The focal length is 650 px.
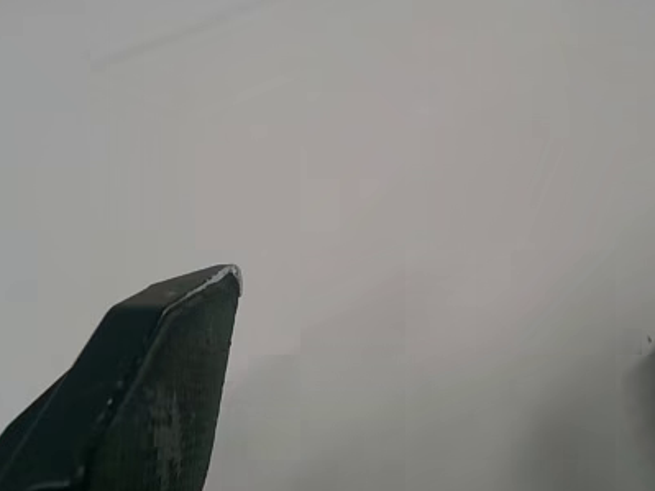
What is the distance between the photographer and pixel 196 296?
0.08 meters

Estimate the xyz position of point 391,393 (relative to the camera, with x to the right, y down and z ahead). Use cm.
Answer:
(1.4, 3.1, 13.8)

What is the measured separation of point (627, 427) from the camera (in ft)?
0.42

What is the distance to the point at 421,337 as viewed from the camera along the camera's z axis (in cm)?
14.8

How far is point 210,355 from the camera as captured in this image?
0.294ft

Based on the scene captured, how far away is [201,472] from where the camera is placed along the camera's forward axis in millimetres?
85

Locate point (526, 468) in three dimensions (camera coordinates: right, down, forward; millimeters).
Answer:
(39, 44, 126)

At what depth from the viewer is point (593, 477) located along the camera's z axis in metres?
0.12

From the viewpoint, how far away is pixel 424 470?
0.13 m

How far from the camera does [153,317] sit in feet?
0.25

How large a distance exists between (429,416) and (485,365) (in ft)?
0.06

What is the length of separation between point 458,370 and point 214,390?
2.68 inches

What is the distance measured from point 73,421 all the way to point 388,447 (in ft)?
0.26

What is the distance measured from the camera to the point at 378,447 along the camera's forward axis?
12.8 cm

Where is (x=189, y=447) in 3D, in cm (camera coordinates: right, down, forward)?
(-1.6, 2.4, 8.0)
